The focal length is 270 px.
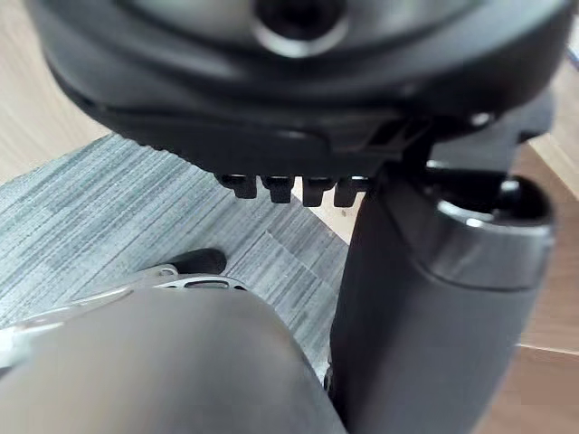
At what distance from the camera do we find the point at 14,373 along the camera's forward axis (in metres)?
0.083

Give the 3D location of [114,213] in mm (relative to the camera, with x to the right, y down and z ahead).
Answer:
(-367, -35, 533)

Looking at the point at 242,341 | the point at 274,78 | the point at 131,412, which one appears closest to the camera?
the point at 274,78

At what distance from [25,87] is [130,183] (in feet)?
0.769

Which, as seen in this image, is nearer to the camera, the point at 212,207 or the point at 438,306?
the point at 438,306

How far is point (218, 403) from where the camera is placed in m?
0.065

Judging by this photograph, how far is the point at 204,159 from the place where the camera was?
0.063 meters

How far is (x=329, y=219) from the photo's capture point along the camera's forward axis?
63.9cm

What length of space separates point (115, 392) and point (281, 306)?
1.789 feet

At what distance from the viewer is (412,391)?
49 millimetres

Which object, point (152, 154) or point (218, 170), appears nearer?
point (218, 170)

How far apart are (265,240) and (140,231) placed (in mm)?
251

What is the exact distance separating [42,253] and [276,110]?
0.649 m

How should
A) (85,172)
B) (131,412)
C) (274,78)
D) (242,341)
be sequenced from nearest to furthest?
(274,78) → (131,412) → (242,341) → (85,172)

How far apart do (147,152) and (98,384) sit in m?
0.601

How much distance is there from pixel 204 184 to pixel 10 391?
1.820ft

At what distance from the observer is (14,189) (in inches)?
19.23

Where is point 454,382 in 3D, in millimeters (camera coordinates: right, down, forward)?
(26, 26, 46)

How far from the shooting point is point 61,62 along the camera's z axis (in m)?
0.040

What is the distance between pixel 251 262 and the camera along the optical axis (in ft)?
1.946

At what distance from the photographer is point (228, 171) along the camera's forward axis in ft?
0.246

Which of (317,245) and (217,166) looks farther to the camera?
(317,245)

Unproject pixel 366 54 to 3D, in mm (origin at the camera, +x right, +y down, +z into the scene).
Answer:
(9, -23, 36)
